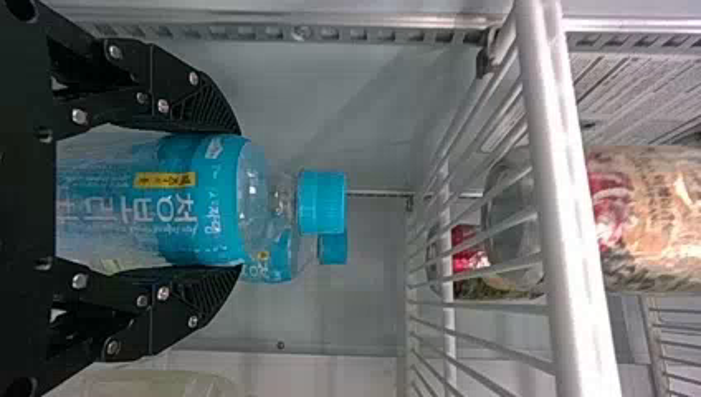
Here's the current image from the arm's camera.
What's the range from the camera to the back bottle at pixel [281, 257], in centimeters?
The back bottle at pixel [281, 257] sits about 27.5 centimetres away.
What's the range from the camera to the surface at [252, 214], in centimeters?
The surface at [252, 214] sits about 15.6 centimetres away.
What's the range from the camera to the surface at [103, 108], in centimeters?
The surface at [103, 108] sits about 10.2 centimetres away.
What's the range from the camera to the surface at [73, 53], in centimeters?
The surface at [73, 53] sits about 9.9 centimetres away.
